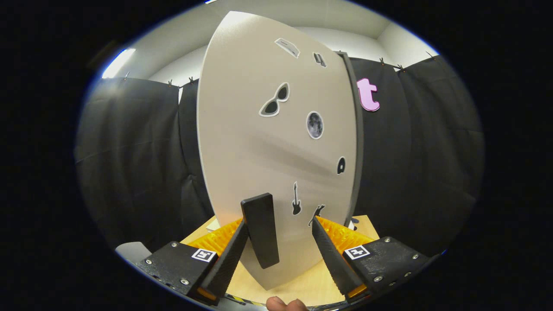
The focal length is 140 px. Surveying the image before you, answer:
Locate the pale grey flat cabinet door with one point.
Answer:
(246, 129)

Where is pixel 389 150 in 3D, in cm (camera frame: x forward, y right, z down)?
(66.2, 64.9, -7.6)

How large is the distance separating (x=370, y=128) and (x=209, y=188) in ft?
2.789

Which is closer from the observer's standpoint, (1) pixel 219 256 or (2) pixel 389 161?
(1) pixel 219 256

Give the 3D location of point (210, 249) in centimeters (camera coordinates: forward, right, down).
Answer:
(7.5, -5.2, 7.5)

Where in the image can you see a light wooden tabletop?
[302,287]

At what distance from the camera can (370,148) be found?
2.298 ft

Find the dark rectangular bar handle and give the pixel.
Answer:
(260, 230)

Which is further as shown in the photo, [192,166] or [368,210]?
[192,166]

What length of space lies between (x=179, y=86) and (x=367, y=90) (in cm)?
142.7

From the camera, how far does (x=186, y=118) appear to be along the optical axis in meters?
0.843

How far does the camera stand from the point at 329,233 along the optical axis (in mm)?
107

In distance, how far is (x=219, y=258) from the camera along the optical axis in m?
0.065

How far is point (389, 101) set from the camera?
594mm

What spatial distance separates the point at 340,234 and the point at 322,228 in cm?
2.1

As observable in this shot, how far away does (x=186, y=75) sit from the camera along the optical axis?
80.2 centimetres

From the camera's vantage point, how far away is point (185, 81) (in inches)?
31.61

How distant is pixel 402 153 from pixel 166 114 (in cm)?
165.0

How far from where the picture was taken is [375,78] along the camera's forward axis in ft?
1.915

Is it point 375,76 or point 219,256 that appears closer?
point 219,256
